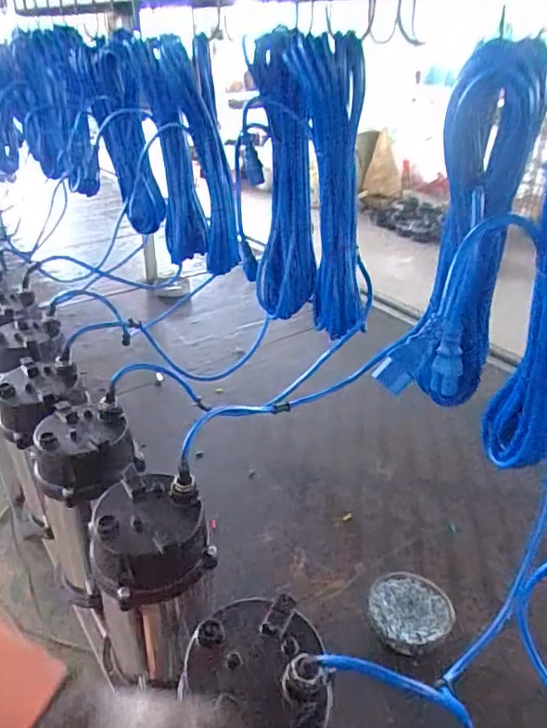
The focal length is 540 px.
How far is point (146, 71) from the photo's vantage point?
912mm

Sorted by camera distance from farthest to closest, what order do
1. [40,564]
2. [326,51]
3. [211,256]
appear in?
[40,564], [211,256], [326,51]

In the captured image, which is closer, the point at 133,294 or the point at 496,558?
the point at 496,558

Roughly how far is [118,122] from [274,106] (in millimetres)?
434

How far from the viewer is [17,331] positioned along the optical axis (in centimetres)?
87.7

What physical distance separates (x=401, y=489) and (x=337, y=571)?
0.21m

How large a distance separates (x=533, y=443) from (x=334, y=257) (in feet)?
1.09

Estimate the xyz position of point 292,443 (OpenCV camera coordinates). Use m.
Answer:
(0.036, 0.152, 1.024)

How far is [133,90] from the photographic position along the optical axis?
3.514ft

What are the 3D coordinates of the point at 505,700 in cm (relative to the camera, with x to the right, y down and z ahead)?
(28.5, 41.4, 65.7)

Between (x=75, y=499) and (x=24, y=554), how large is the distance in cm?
129.3

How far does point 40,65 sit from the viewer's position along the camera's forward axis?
1.19m

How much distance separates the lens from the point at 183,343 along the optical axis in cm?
135.6

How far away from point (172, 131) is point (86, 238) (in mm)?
1376

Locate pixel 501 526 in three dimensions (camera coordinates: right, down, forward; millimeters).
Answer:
(363, 260, 854)

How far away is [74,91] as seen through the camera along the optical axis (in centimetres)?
121.5

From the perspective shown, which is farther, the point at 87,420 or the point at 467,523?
the point at 467,523

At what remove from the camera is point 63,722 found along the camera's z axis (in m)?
0.34

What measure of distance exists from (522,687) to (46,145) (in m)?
1.46

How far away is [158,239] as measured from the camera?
148.5 cm

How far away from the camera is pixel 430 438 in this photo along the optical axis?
3.350ft

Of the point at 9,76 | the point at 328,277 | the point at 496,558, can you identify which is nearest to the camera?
the point at 328,277
